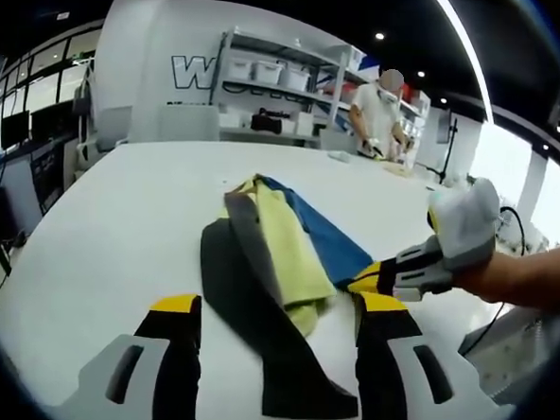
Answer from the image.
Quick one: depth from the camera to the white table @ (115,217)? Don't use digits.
twenty-nine centimetres

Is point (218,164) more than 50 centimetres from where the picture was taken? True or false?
true

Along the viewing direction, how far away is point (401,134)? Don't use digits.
one hundred thirty-nine centimetres

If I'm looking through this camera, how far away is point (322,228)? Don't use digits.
thirty-eight centimetres

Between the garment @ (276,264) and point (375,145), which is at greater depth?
point (375,145)

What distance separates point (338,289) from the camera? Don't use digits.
twenty-five centimetres

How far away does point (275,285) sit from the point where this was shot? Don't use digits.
twenty-one centimetres

